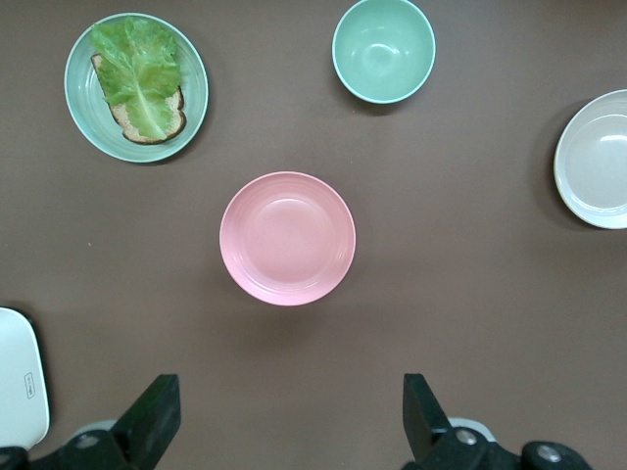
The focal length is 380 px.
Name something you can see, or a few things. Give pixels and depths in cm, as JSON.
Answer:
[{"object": "pink plate", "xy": [287, 238], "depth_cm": 57.3}]

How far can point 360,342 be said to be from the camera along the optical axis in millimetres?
598

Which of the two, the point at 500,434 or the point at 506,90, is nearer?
the point at 506,90

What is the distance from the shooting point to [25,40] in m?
0.538

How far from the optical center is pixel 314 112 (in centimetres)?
55.0

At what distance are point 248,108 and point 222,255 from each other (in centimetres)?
21.7

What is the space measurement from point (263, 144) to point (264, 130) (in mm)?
20

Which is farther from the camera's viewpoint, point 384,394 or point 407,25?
point 384,394

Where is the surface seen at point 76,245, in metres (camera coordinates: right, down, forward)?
(-0.368, 0.009, 0.578)

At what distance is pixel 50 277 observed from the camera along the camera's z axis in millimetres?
585

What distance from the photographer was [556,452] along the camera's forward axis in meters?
0.094

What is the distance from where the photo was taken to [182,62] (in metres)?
0.532

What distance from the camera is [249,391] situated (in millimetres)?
610

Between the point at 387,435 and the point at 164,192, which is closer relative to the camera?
the point at 164,192

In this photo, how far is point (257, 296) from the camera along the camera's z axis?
56.3cm

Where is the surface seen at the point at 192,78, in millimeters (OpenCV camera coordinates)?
(-176, -228, 536)

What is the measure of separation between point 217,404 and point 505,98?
2.120 feet

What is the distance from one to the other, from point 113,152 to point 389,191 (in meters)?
0.405
